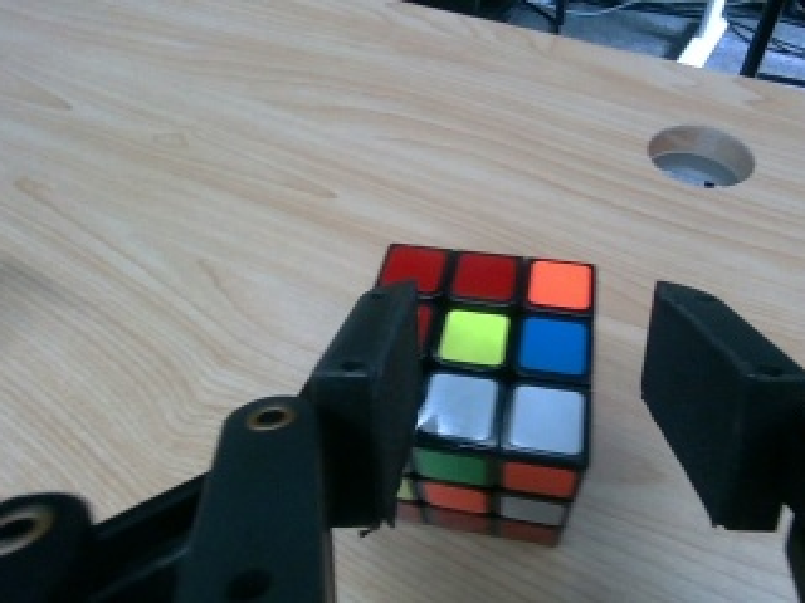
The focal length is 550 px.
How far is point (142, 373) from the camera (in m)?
0.19
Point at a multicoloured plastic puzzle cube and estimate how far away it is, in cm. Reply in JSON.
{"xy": [496, 466], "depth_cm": 11.5}
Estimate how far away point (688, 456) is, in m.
0.09
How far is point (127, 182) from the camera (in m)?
0.26
